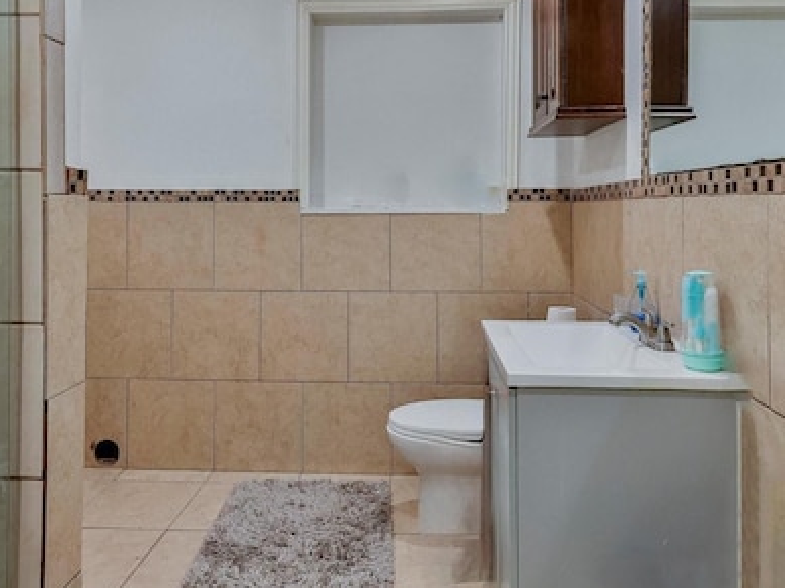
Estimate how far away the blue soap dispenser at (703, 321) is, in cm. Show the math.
Opposite edges: (693, 270), (705, 372)
True span ≈ 21.6 cm
Apparent span = √((705 - 693)² + (372 - 270)²) = 103 px
Focal length ≈ 660 px
Depth = focal length × true span / apparent span = 660 × 21.6 / 103 = 138.4 cm
